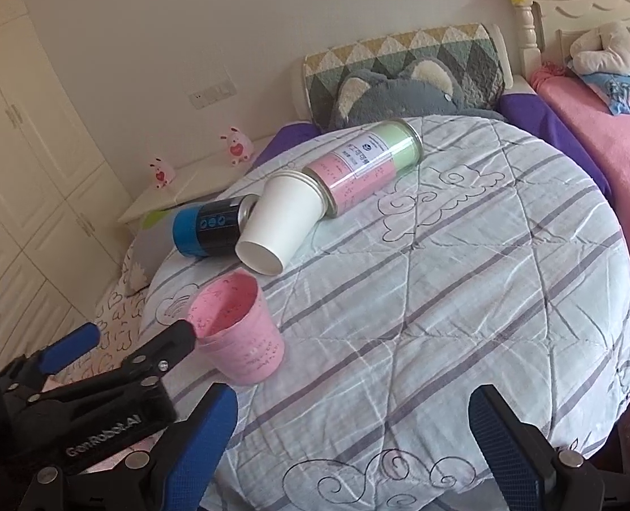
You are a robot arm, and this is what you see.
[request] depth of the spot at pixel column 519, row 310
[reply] 216 millimeters
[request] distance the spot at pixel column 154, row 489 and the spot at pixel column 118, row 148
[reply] 2225 millimeters
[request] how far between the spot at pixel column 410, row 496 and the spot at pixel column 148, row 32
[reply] 1876 millimeters
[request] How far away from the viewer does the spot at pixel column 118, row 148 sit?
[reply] 1815 millimeters
